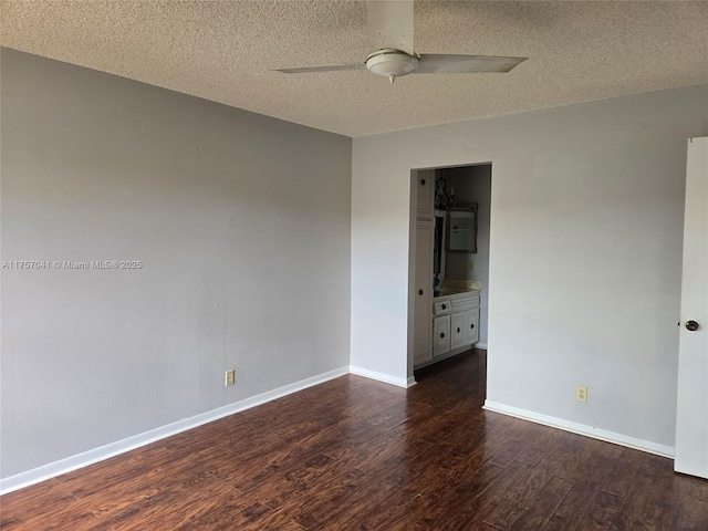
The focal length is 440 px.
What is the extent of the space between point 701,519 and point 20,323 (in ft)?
12.8

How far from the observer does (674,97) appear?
297 cm

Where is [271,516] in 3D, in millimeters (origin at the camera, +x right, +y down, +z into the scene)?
(-439, 1334, 2361)

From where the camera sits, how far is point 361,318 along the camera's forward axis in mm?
4738

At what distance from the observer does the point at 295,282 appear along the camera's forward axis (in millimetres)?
4188

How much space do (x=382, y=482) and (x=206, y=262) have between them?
202 cm

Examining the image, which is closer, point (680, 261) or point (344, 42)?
point (344, 42)

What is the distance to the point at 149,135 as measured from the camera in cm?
308

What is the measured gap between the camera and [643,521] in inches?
92.3

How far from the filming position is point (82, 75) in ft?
9.00

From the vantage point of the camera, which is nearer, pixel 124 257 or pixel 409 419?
pixel 124 257

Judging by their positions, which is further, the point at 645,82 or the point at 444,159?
the point at 444,159

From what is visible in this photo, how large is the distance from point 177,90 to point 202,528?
279 cm

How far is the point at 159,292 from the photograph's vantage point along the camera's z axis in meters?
3.18

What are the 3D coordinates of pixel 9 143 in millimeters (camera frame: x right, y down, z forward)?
(-1924, -682, 2477)

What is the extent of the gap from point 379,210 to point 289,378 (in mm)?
1887

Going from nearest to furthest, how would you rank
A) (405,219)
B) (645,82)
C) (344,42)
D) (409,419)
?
(344,42)
(645,82)
(409,419)
(405,219)

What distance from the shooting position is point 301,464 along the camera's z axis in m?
2.90

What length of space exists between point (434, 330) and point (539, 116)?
2.54 meters

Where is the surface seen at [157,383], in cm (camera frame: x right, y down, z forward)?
(-141, 85, 319)

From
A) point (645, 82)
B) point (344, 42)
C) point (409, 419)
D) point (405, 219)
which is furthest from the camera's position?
point (405, 219)

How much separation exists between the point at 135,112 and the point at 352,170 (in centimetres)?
227

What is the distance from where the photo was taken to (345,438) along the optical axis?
3.27 metres
